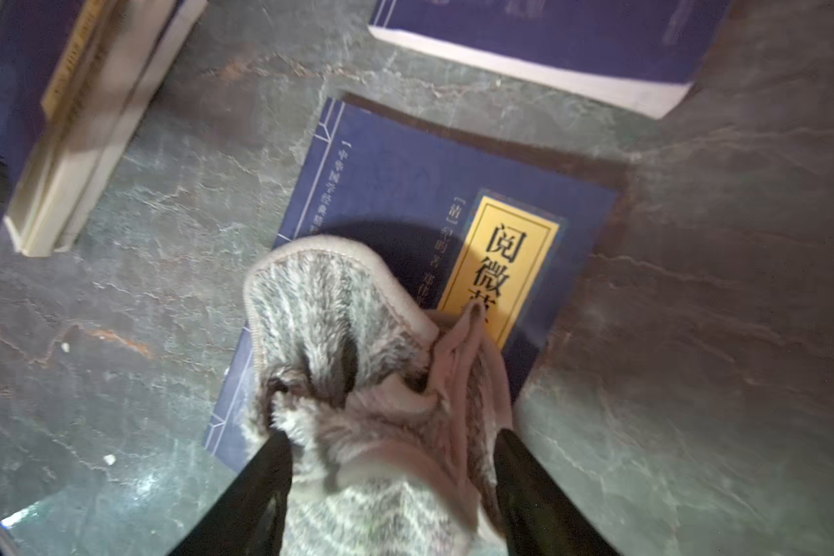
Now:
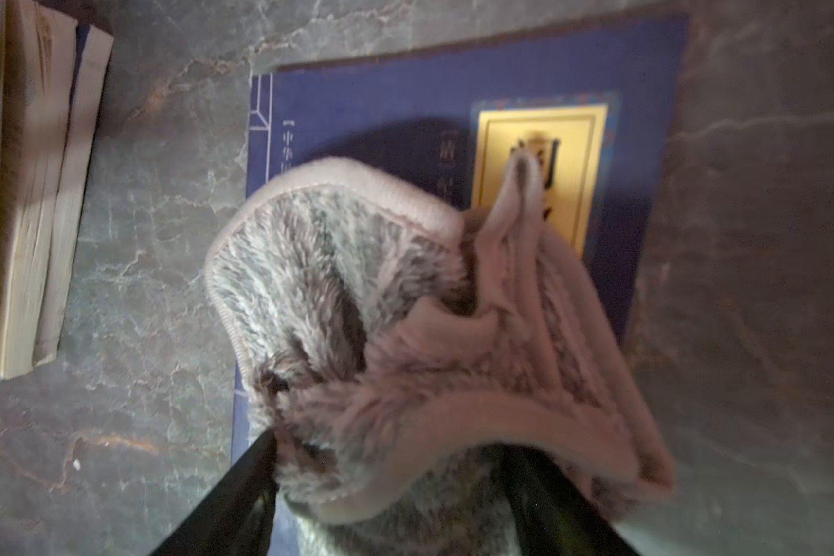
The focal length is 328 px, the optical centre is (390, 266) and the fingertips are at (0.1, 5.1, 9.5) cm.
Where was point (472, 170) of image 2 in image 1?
[467, 232]
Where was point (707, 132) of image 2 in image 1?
[615, 260]
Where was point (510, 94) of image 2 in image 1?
[505, 192]
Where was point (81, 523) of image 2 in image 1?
[56, 397]
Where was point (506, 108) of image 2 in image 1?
[500, 200]
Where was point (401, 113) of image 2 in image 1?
[431, 173]
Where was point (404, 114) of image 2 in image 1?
[432, 174]
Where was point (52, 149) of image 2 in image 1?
[127, 77]
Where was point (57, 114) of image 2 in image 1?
[142, 49]
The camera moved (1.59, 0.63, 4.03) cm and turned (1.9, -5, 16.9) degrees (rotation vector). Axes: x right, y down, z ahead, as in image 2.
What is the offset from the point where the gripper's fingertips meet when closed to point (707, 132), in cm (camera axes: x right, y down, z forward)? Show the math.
In image 1: (615, 260)
Lens distortion: small, but non-square pixels can throw off triangulation
Depth ≈ 8.7 cm
Right of the camera ≈ 8.4 cm
Down from the camera ≈ -3.3 cm
Offset = (right, down, depth) - fingertips = (8.4, -3.3, 8.7) - (0.1, 5.1, 9.5) = (8.3, -8.4, -0.8) cm
Between the fingers? no
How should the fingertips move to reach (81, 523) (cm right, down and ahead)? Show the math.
In image 1: (56, 397)
Lens distortion: small
With the camera's turn undone = (56, 397) rotated by (-1.9, 5, -16.9) degrees = (153, 482)
Disparity in x = 153 - 81 = 72 px
Pixels from centre = 153 - 390 = -237 px
Depth = (focal length · move right - pixels from centre · move ahead) / disparity = (328 · 1.59 - (-237) · 4.03) / 72 = (521.52 - (-955.11)) / 72 = 1476.63 / 72 = 20.5 cm
Right of the camera ≈ -19.3 cm
Down from the camera ≈ 15.0 cm
Offset = (right, down, depth) - fingertips = (-19.3, 15.0, 20.5) - (0.1, 5.1, 9.5) = (-19.4, 9.9, 11.0) cm
Between the fingers? no
